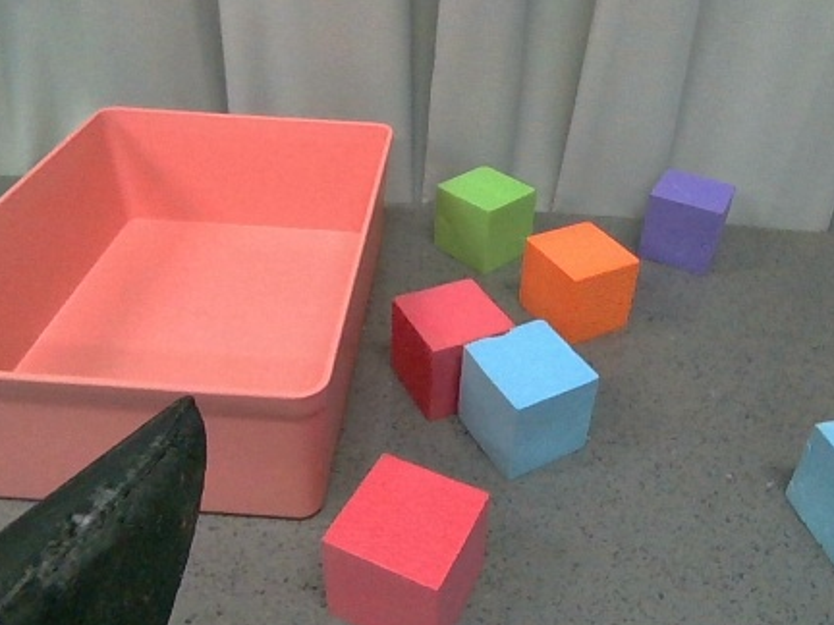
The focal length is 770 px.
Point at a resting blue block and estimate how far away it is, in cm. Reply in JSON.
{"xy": [526, 386], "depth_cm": 43.0}
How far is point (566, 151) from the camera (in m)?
0.689
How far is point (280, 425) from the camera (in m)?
0.363
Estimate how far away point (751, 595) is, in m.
0.395
